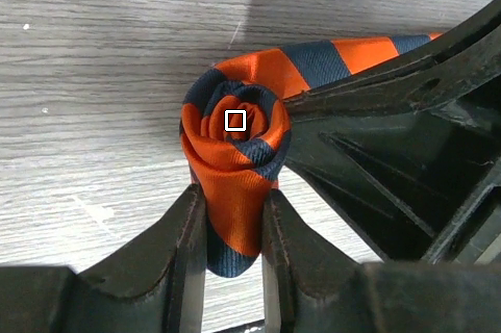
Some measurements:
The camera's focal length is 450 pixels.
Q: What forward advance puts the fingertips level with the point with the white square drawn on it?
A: 8 millimetres
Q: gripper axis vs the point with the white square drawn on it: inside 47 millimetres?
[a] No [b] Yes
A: b
